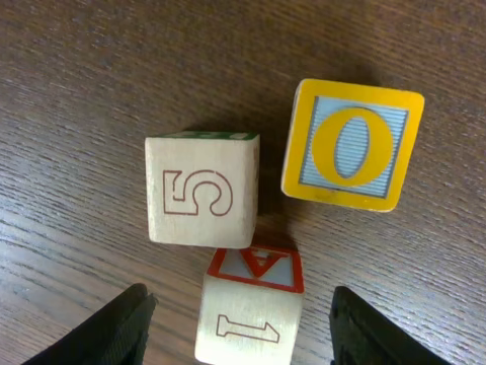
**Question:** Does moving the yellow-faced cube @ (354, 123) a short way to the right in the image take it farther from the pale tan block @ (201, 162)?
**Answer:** yes

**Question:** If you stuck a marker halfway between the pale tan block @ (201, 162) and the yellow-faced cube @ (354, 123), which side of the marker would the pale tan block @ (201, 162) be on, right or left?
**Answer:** left

